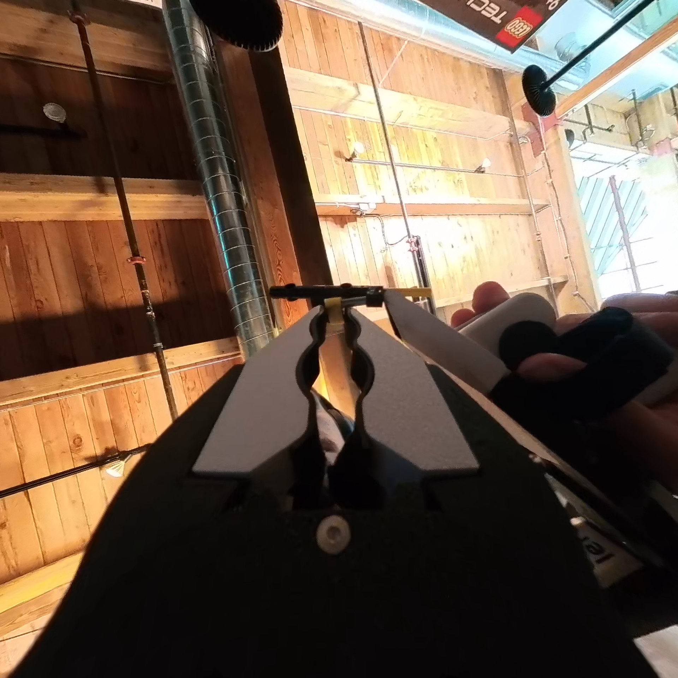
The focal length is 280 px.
<question>Depth reading at pixel (214,208)? No need to be exact.</question>
<answer>1.9 metres</answer>
<question>what's the gap in depth from the axle at (322,290) to pixel (475,128)
No need to be exact.</question>
<answer>4.0 metres</answer>
<question>the depth at pixel (587,94)? No need to be exact.</question>
<answer>3.9 metres</answer>
<question>Does pixel (472,279) fall at a range of less than 7 metres from the camera? Answer yes or no.</question>
<answer>Yes</answer>
<question>Quick sanity check: pixel (242,484) more than 0.033 metres out from the camera? Answer yes or no.</question>
<answer>Yes</answer>
<question>Which is farther from the spot the photo was taken from, pixel (13,404) or pixel (617,271)?</question>
<answer>Pixel (617,271)</answer>
<question>Measure the axle at (322,290) to pixel (13,404), straight line. No need to be exact.</question>
<answer>2.9 metres</answer>
<question>From pixel (475,128), how far is pixel (242,484)? No need to be exact.</question>
<answer>5.5 metres</answer>
